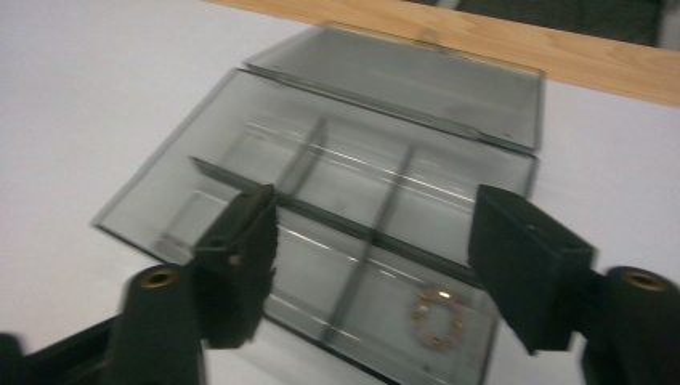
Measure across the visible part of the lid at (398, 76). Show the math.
Physical span ≈ 21.1 cm
Edge pixels: (278, 46), (539, 113)
Apparent span = √((539 - 278)² + (113 - 46)²) = 269 px
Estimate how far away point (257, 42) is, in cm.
30.7
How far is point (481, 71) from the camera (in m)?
0.264
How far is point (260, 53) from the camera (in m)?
0.298
